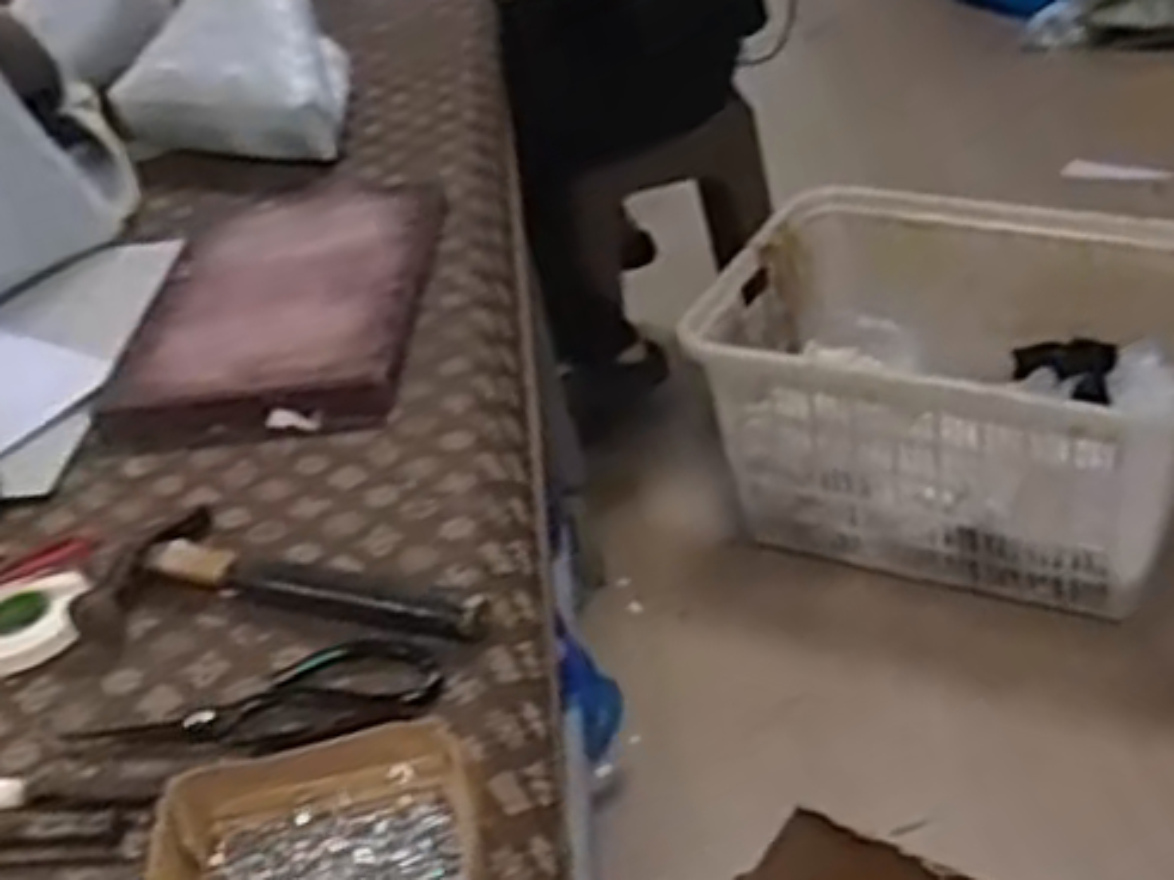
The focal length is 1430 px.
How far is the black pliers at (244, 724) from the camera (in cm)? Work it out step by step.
Edge pixels: (68, 745), (431, 648)
Physical size across the line of sight ≈ 19.6 cm
Size in the image = √((431 − 68)² + (745 − 648)²) = 376 px
Depth = focal length × physical size / size in the image = 1430 × 19.6 / 376 = 74.5 cm
